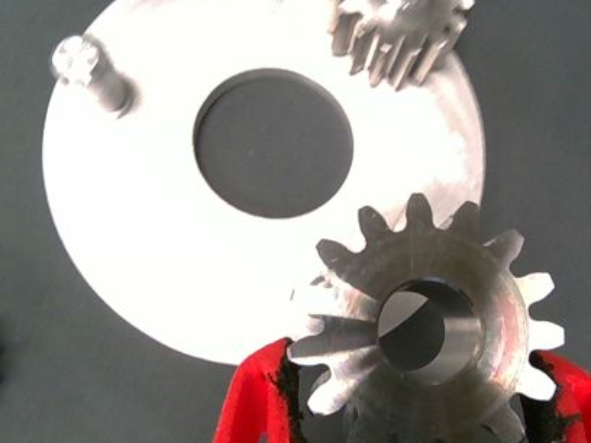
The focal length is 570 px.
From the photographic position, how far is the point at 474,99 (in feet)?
0.597

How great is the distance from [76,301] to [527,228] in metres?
0.143

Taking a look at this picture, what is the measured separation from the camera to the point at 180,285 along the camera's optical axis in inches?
6.64

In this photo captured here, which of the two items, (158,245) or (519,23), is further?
(519,23)

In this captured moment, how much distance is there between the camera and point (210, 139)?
18.3 centimetres

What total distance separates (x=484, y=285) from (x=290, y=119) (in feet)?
0.383

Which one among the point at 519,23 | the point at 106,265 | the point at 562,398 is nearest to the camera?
the point at 562,398

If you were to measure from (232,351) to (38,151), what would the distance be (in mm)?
86

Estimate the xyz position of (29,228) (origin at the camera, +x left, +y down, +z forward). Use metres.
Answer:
(0.079, 0.002, 0.177)

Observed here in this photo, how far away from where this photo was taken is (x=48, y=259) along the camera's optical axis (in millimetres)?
175

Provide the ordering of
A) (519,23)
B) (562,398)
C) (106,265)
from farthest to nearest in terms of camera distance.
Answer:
(519,23)
(106,265)
(562,398)

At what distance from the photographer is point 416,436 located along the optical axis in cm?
7.8

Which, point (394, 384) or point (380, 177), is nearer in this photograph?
point (394, 384)

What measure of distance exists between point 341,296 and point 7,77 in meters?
0.151

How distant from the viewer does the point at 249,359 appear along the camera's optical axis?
0.087 metres

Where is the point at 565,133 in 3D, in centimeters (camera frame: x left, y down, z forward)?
(-9.4, -3.1, 18.8)

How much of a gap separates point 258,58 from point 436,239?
11.7 centimetres

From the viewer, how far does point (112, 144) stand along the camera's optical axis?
176 mm

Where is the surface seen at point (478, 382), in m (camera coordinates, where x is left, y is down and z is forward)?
(-0.027, 0.023, 0.079)

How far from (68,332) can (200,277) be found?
0.041 metres

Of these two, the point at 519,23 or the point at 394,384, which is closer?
the point at 394,384

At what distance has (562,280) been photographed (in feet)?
0.583

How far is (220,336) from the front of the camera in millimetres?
166
